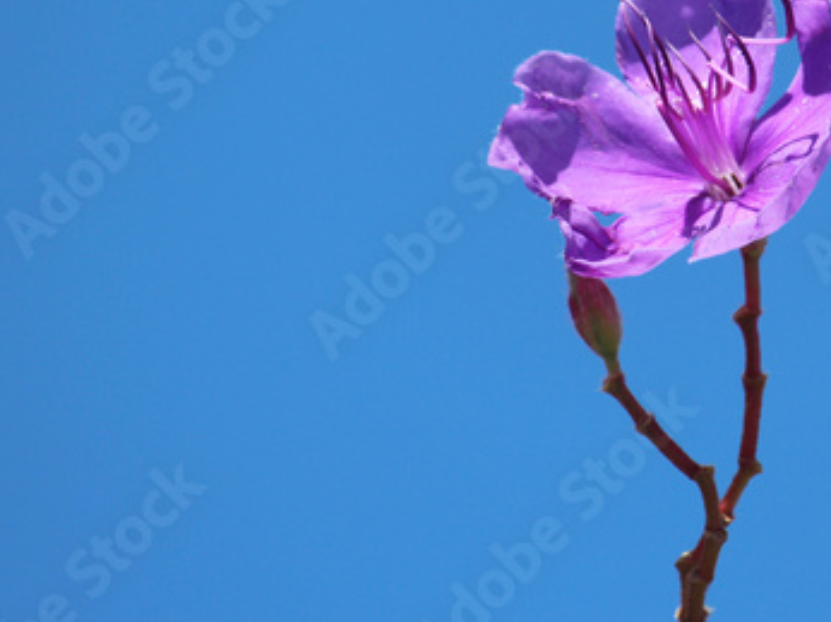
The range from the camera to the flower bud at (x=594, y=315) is 15 inches.
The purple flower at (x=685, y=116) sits 16 inches from the camera.
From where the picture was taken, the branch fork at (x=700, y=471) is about 15 inches away.
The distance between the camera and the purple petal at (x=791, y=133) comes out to 16 inches.
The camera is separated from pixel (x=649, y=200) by 16 inches.
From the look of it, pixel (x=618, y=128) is 16 inches from the camera.
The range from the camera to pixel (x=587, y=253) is 15 inches.
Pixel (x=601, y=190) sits 16 inches from the camera.
